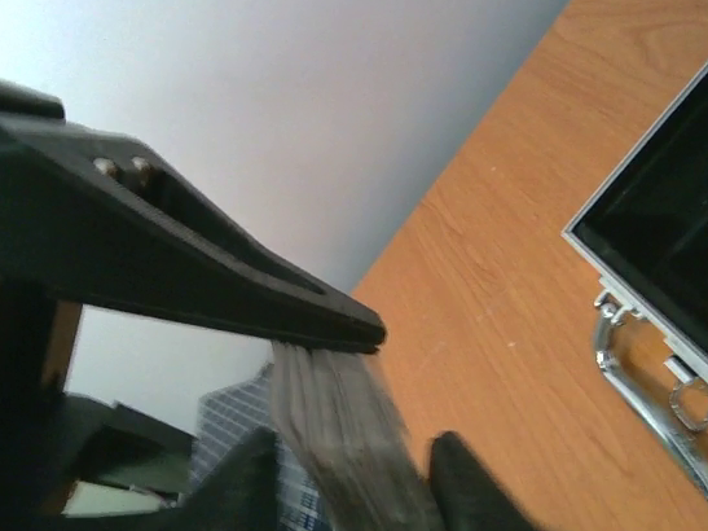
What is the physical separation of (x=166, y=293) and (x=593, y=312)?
0.259 m

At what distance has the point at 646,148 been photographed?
25.4 cm

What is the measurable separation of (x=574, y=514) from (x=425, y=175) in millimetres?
389

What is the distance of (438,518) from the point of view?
0.240 ft

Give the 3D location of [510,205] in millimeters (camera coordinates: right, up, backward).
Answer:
(118, 45, -382)

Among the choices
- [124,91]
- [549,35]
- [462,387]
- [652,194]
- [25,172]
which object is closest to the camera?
[25,172]

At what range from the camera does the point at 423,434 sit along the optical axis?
1.195 feet

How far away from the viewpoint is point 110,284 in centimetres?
7.9

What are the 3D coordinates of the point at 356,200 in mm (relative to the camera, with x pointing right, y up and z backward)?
(3, 73, -569)

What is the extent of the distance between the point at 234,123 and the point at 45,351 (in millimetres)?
415

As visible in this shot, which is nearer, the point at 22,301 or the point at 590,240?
the point at 22,301

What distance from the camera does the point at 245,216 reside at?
1.837 feet

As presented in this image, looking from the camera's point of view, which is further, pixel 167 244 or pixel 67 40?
pixel 67 40

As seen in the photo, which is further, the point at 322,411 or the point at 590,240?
the point at 590,240

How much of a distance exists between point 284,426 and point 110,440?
8.1 centimetres

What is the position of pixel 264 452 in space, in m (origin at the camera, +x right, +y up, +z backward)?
(-0.014, -0.029, -0.079)

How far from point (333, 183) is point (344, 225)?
0.055m

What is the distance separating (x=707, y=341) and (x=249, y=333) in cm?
18.4

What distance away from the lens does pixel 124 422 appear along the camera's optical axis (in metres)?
0.139

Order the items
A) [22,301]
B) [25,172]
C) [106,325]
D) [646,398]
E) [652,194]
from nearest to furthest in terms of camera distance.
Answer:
[25,172] → [22,301] → [646,398] → [652,194] → [106,325]

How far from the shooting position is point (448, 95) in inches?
20.40

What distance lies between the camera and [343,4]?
1.507 feet

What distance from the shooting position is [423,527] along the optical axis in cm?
7.2
